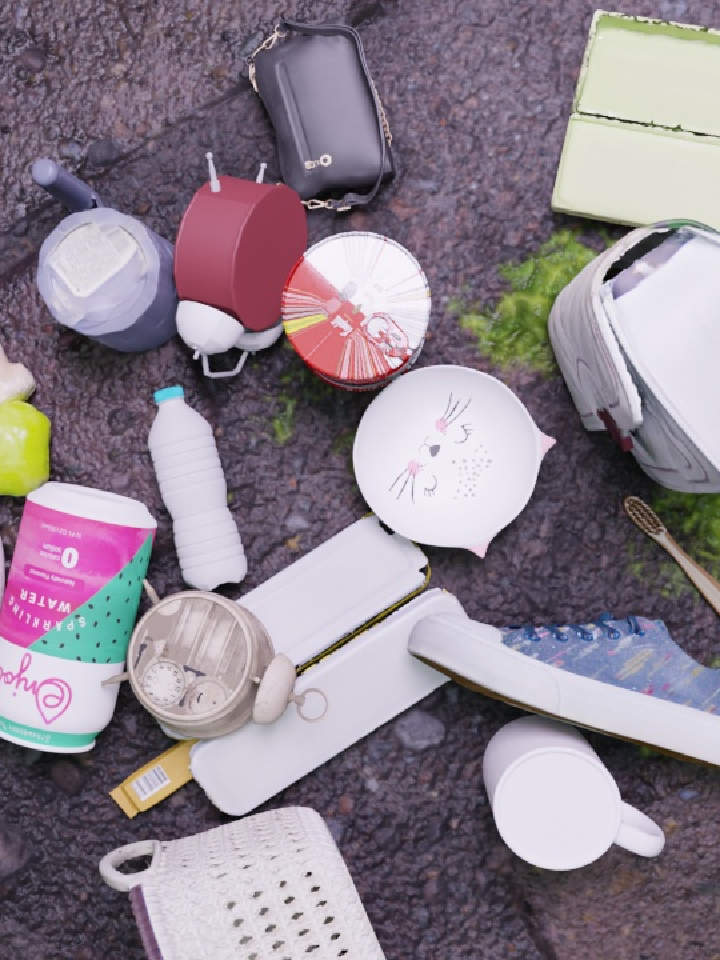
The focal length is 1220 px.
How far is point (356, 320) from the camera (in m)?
0.721
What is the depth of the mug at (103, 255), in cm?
79.6
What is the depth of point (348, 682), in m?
0.785
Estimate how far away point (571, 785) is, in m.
0.727
